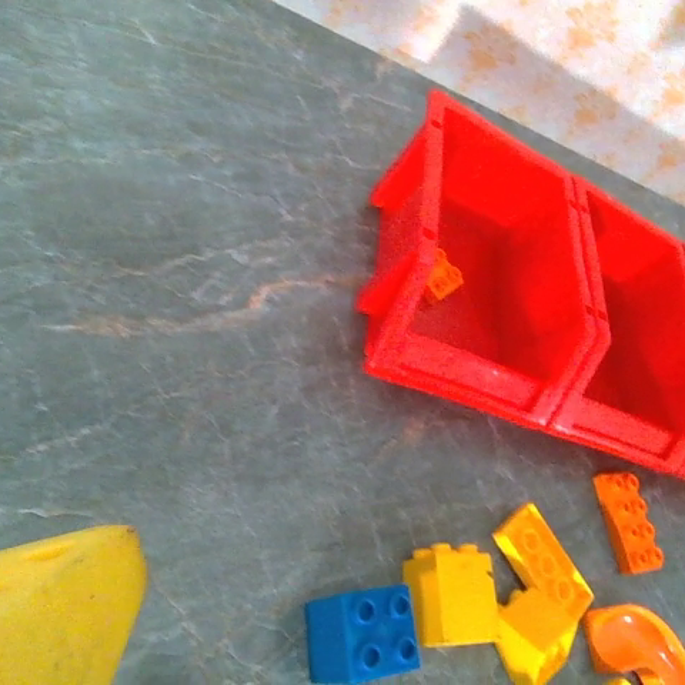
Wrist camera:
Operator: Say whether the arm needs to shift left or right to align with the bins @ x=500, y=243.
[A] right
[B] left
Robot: [A]
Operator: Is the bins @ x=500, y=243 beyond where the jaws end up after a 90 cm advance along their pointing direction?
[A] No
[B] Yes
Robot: [A]
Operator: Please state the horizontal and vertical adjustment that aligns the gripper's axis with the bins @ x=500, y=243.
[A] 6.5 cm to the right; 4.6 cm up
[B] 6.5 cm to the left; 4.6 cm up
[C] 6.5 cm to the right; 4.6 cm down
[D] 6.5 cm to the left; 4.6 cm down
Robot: [C]
